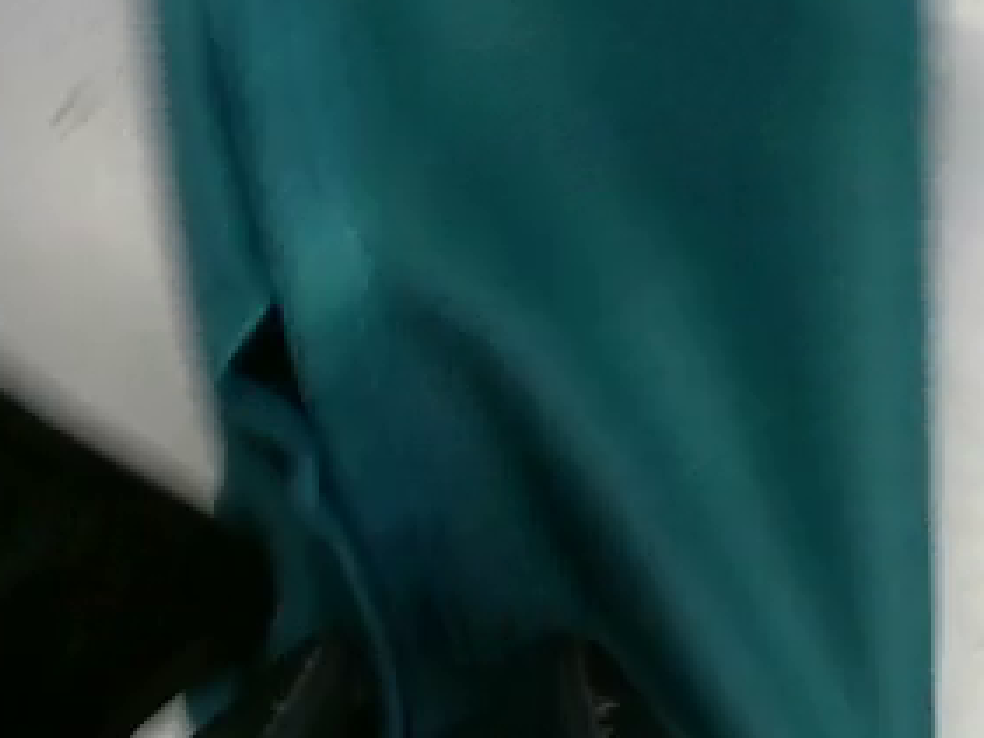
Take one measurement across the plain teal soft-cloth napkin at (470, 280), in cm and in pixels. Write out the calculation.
Physical size ≈ 8.1 cm
Edge pixels: (195, 285), (923, 272)
Size in pixels = √((923 − 195)² + (285 − 272)²) = 728 px
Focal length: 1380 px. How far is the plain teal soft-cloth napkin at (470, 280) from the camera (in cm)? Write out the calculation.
Distance = focal length × physical size / size in pixels = 1380 × 8.1 / 728 = 15.4 cm
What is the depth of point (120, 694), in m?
0.14
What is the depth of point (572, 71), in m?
0.15
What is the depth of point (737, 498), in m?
0.15
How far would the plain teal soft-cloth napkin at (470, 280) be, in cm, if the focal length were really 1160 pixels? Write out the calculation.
Distance = focal length × physical size / size in pixels = 1160 × 8.1 / 728 = 12.9 cm
